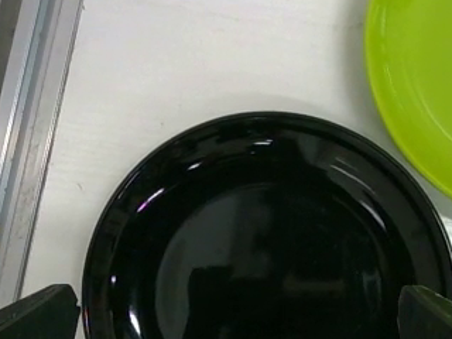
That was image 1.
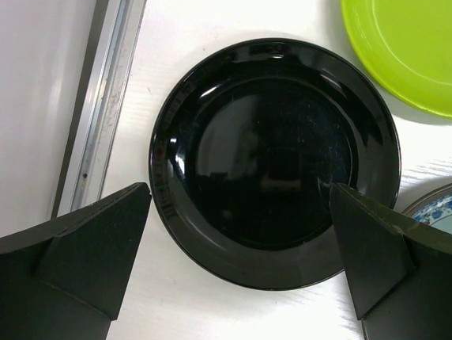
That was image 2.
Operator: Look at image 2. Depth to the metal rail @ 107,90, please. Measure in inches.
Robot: 9.7 inches
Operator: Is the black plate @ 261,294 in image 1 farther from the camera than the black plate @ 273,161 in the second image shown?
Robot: yes
